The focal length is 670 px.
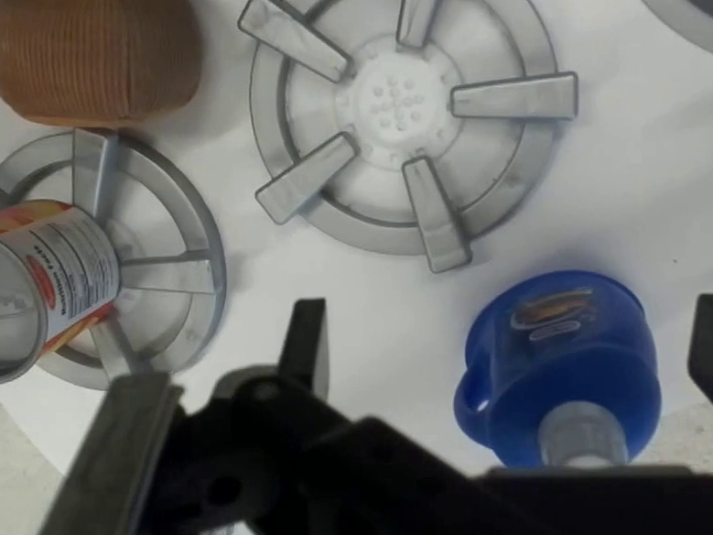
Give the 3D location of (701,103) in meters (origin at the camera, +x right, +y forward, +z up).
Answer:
(0.135, 0.256, 0.064)

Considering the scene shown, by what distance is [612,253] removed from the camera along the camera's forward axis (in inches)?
11.02

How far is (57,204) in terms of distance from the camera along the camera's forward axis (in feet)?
1.011

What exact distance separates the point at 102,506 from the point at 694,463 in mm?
767

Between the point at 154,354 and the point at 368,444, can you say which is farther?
the point at 154,354

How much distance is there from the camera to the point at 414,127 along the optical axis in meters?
0.281

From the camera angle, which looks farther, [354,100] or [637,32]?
[354,100]

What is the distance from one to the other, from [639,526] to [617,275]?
21.6 cm

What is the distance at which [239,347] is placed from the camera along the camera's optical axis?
33.8cm

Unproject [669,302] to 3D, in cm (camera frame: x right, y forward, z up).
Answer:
(13.3, 28.0, -1.5)

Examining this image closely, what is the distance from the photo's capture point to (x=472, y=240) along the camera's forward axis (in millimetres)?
291

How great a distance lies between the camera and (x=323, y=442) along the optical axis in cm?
9.6

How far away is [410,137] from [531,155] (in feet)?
0.167

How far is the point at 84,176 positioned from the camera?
12.21 inches

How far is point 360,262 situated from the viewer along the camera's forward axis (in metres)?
0.310

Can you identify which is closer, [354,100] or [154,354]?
[354,100]

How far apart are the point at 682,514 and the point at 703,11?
221 mm

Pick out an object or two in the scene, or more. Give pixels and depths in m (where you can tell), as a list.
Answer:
- brown block (94, 47): 0.245 m
- burner (398, 101): 0.280 m
- white table (649, 169): 0.267 m
- handle (471, 428)
